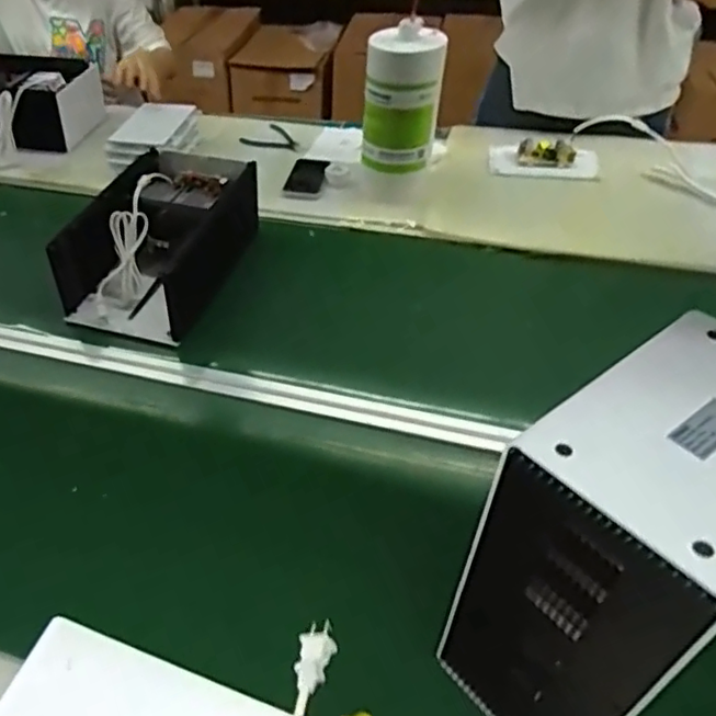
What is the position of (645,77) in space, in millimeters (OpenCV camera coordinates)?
(526, -535, 1389)

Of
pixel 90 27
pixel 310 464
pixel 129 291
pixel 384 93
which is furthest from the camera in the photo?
pixel 90 27

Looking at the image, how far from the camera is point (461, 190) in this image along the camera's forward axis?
1.357 metres

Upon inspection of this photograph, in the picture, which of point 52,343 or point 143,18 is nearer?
point 52,343

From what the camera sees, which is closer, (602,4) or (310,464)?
(310,464)

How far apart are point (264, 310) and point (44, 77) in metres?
0.875

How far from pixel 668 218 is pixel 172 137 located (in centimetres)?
94.5

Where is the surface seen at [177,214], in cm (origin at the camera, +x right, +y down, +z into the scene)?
(-29.7, -23.3, 103.5)

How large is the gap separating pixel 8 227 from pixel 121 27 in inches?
24.76

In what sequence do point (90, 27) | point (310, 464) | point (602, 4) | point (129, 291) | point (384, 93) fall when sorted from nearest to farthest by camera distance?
point (310, 464) → point (129, 291) → point (384, 93) → point (602, 4) → point (90, 27)

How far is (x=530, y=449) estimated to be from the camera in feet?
1.432

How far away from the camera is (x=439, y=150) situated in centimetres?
137.4

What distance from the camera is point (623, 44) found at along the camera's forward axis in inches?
52.68

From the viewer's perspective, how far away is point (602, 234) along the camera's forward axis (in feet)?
4.537

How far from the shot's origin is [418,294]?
3.583ft

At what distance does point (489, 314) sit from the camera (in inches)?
42.32

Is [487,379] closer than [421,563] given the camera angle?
No

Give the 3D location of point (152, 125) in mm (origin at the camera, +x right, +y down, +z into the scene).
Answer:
(-414, -465, 1270)

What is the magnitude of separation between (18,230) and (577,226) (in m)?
1.132

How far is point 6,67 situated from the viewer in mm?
1450

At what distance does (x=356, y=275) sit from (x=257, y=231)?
0.637 feet

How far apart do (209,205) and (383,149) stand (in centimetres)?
33.2

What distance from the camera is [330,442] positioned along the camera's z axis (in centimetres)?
89.8
